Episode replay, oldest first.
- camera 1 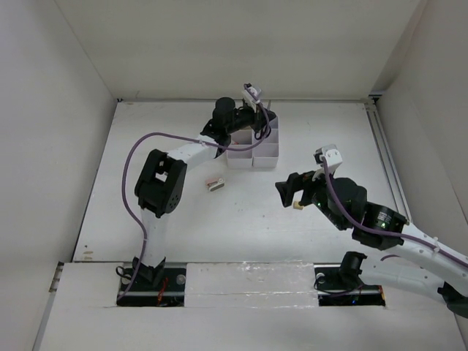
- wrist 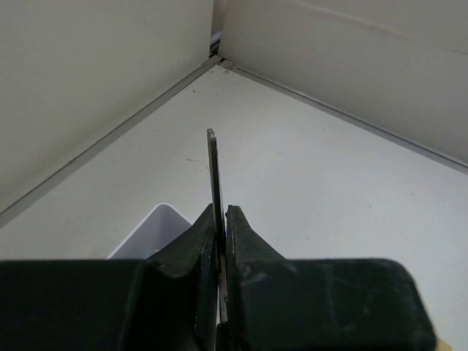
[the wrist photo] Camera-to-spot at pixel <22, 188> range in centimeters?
37 centimetres.
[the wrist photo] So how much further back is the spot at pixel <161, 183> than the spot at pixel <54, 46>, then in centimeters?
9 centimetres.
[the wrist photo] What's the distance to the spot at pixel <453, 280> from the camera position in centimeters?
37 centimetres.
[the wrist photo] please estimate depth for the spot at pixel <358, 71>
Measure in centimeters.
57 centimetres.
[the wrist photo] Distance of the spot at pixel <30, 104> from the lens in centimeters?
33 centimetres.
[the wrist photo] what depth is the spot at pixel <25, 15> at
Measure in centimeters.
28 centimetres.
